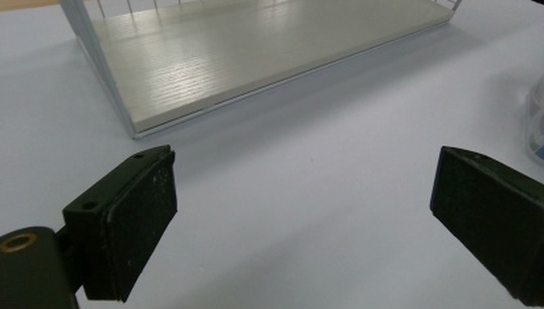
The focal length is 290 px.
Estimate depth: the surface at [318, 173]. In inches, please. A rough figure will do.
approximately 8 in

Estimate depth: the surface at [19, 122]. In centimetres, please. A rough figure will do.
approximately 21 cm

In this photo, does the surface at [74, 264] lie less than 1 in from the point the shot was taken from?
no

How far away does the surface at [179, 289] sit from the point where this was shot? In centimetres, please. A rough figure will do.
approximately 14 cm

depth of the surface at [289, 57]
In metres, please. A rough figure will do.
approximately 0.26 m

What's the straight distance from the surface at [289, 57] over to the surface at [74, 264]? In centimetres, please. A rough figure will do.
approximately 24 cm

